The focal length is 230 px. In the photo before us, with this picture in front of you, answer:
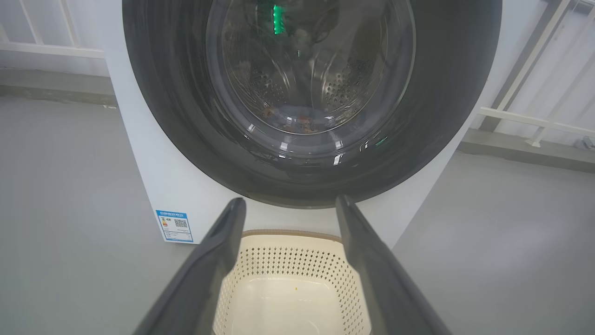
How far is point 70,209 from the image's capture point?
58.5 centimetres

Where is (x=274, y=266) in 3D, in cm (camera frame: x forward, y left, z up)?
(50.8, 5.0, -23.5)

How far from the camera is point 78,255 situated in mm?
489

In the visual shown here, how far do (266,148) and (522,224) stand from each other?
974mm

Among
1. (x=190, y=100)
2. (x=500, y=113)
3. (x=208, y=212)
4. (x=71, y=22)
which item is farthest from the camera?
(x=500, y=113)

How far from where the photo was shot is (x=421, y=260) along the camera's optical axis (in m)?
0.60

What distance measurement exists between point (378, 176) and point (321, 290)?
0.31 metres

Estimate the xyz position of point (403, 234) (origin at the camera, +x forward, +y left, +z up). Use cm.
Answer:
(67.1, -31.5, -21.5)

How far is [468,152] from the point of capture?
122.5 centimetres

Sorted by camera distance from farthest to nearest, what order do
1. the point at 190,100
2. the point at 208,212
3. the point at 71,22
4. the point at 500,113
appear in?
the point at 500,113
the point at 71,22
the point at 208,212
the point at 190,100

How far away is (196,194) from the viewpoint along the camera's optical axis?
17.49 inches

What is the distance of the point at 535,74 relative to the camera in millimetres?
1074

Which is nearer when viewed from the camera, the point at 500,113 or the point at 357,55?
the point at 357,55

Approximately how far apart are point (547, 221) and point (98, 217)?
148.3cm

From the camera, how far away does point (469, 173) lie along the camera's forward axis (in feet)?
3.40

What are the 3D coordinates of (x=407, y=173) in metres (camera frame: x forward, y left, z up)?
(0.375, -0.183, -0.018)

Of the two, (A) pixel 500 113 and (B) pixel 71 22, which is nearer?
(B) pixel 71 22

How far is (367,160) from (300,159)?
0.11 m

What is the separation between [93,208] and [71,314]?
28.9 centimetres

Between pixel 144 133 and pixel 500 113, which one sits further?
pixel 500 113

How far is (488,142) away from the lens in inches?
48.29

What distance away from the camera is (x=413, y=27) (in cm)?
28.1

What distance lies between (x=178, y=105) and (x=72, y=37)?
1.07m
